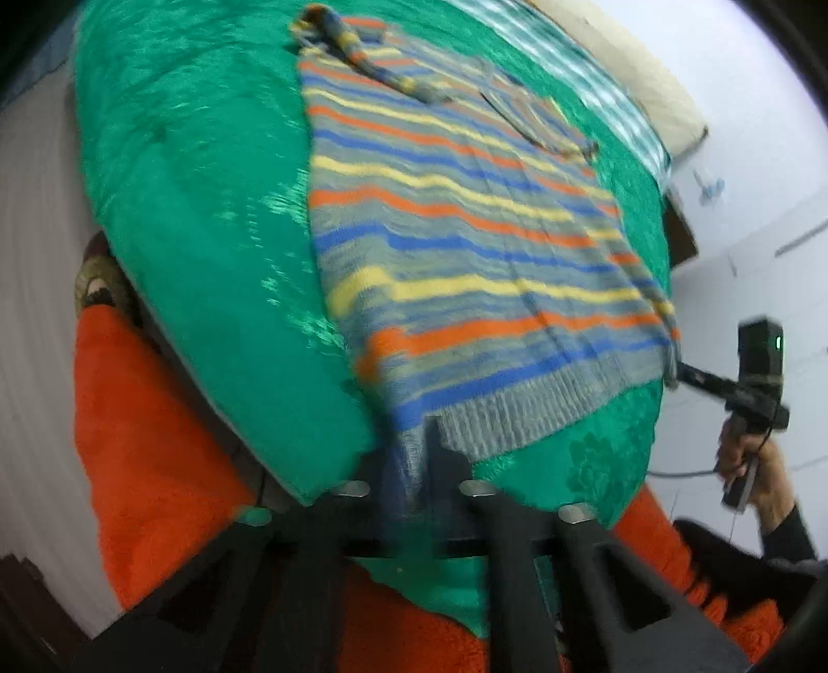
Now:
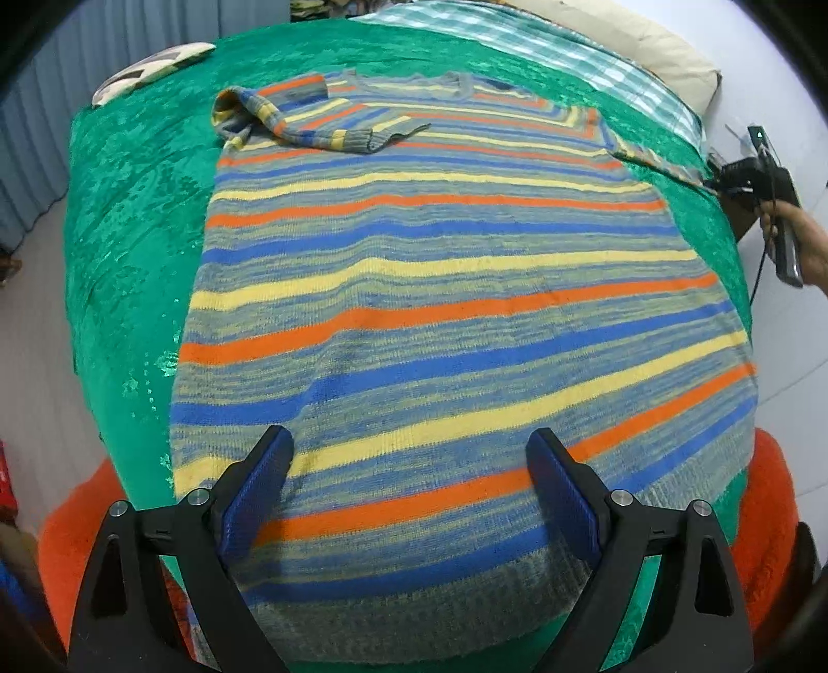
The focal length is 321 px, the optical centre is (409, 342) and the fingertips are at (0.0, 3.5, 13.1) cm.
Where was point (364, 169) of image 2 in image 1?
[427, 114]
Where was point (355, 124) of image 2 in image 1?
[415, 76]
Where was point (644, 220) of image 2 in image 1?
[604, 217]
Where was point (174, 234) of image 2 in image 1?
[266, 108]
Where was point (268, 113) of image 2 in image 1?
[349, 40]
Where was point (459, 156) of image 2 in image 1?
[488, 128]
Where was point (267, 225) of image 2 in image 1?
[362, 129]
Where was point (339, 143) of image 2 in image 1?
[408, 88]
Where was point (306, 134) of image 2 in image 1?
[381, 70]
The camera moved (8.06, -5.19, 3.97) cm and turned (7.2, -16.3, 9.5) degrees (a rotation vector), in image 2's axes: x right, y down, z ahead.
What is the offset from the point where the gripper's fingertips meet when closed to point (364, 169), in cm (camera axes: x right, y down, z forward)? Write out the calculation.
Match in image 1: (427, 114)
Lens distortion: large, but it has little effect on this depth
Without the rotation = (427, 114) rotated by (-7.2, 16.3, -9.5) degrees = (483, 155)
Shift in x = 483 - 364 = 119 px
Pixels from centre = 483 - 409 = 74 px
Depth = (focal length * move right - pixels from centre * move ahead) / shift = (321 * 8.06 - 74 * 3.97) / 119 = (2587.26 - 293.78) / 119 = 2293.48 / 119 = 19.3 cm
Right of the camera: about -3.0 cm
Down from the camera: about -11.7 cm
From the fingertips = (right, down, depth) - fingertips = (-3.0, -11.7, 19.3) - (0.0, 3.5, 13.1) = (-3.0, -15.2, 6.2) cm
Is that point where the fingertips would close? no
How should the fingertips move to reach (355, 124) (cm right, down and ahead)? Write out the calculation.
Match in image 1: (415, 76)
Lens distortion: large, but it has little effect on this depth
Without the rotation = (415, 76) rotated by (-7.2, 16.3, -9.5) degrees = (465, 127)
Shift in x = 465 - 355 = 110 px
Pixels from centre = 465 - 409 = 56 px
Depth = (focal length * move right - pixels from centre * move ahead) / shift = (321 * 8.06 - 56 * 3.97) / 110 = (2587.26 - 222.32) / 110 = 2364.94 / 110 = 21.5 cm
Right of the camera: about -4.4 cm
Down from the camera: about -17.8 cm
From the fingertips = (right, down, depth) - fingertips = (-4.4, -17.8, 21.5) - (0.0, 3.5, 13.1) = (-4.4, -21.3, 8.4) cm
Is that point where the fingertips would close? no
